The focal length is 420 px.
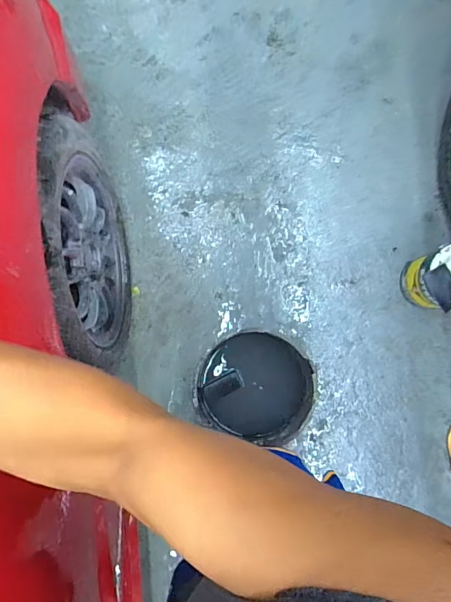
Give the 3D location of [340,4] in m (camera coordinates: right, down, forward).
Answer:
(0.371, -0.940, 1.380)

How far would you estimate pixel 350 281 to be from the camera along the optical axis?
51.55 inches

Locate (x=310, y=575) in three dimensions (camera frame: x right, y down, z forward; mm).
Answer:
(40, 130, 186)

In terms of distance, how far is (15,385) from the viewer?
0.27 m

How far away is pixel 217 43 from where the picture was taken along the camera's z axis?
1356 millimetres

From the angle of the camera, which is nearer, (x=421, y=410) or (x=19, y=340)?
(x=19, y=340)

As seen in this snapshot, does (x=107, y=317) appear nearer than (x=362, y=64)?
Yes

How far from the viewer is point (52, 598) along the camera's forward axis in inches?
25.77

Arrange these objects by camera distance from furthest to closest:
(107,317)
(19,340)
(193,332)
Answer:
(193,332) > (107,317) > (19,340)

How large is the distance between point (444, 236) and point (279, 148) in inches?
23.48

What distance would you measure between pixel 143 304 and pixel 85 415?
3.432 feet

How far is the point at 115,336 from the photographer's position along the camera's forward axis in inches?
43.40

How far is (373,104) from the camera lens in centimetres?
136.4

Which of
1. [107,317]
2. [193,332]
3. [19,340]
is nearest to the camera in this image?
[19,340]

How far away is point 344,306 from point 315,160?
0.47m

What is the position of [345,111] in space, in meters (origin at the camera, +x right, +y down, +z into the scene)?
(0.387, -0.604, 1.363)

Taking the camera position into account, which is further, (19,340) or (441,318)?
(441,318)

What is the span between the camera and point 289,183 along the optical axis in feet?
4.33

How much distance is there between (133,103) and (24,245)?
89.8 cm

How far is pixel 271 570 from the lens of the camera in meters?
0.20

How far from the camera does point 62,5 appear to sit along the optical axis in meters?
1.36

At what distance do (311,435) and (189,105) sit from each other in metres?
1.10

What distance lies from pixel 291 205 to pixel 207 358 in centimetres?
58.2
